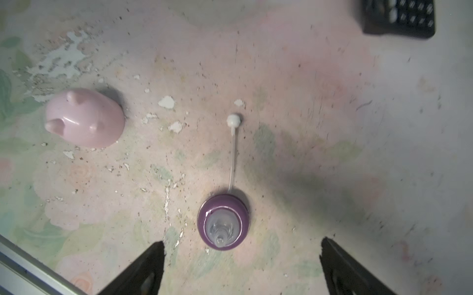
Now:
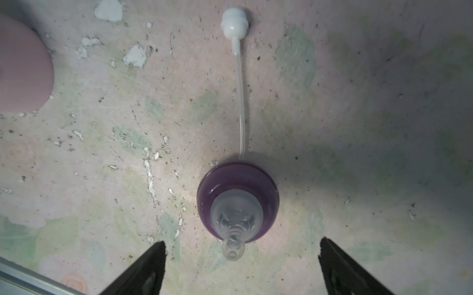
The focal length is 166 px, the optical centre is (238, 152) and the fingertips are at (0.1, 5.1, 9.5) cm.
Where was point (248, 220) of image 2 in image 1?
[230, 231]
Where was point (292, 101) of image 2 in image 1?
[262, 162]
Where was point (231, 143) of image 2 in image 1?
[224, 182]
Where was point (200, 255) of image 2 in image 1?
[190, 263]
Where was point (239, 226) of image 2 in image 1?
[224, 233]
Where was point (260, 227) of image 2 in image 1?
[237, 237]
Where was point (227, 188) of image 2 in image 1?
[219, 208]
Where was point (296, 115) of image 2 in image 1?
[263, 170]
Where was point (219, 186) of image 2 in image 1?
[214, 207]
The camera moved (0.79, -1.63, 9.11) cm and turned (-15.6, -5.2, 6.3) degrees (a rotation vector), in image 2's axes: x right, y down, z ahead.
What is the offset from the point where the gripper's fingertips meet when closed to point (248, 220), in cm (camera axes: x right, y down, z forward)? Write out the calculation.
Match in image 1: (230, 231)
Lens distortion: small, but non-square pixels can throw off triangulation
Depth by eye: about 11.8 cm
Right of the camera: about 0.7 cm
Down from the camera: about 4.4 cm
From the fingertips = (right, down, depth) - fingertips = (0.7, 4.4, 11.8) - (0.1, 5.1, 9.5) = (0.6, -0.7, 2.3) cm
Between the fingers? no
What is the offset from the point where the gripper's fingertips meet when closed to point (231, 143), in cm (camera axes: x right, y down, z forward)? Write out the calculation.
Match in image 1: (224, 182)
Lens distortion: small
Without the rotation = (224, 182) rotated by (15.6, 5.2, -6.3) degrees = (240, 137)
Shift in x = 240 - 231 = 9 px, too small to triangulate
Depth by eye: about 14.2 cm
Right of the camera = (x - centre x) * depth / focal length = (231 - 238) * 14.2 / 166 = -0.6 cm
Down from the camera = (y - centre y) * depth / focal length = (143 - 152) * 14.2 / 166 = -0.8 cm
From the fingertips = (right, down, depth) - fingertips = (-0.6, -0.8, 14.2) - (0.1, 5.1, 9.5) = (-0.7, -5.9, 4.7) cm
Between the fingers? no
